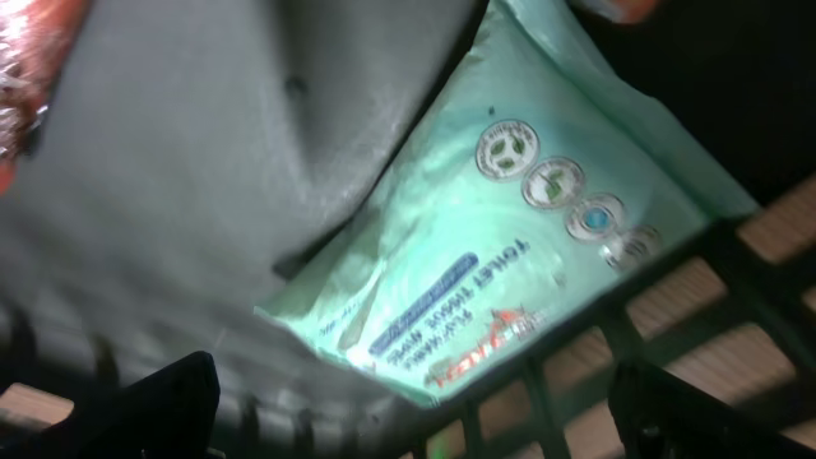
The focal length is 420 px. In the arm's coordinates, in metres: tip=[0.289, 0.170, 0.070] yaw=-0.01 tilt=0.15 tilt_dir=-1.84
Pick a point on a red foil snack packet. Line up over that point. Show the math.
Red foil snack packet: pixel (41, 23)
Spot straight below the gripper: (412, 291)
Gap right in the image ~ -0.086 m
Gap up in the image ~ 0.067 m
Image right, in the arm's axes = (cos(yaw), sin(yaw)) = (cos(-0.01), sin(-0.01)) = (1.000, -0.010)
Image up, in the arm's axes = (-sin(yaw), cos(yaw)) = (0.010, 1.000)
Move = gap right * image right + gap up * image up = -0.086 * (1.000, -0.010) + 0.067 * (0.010, 1.000) = (-0.085, 0.068) m
Target = tip + move = (0.289, 0.170) + (-0.085, 0.068) = (0.204, 0.238) m
Length of the move = sqrt((-0.085)**2 + 0.068**2) = 0.109 m
Lined up already (within 0.02 m)? 0.109 >= 0.02, so no
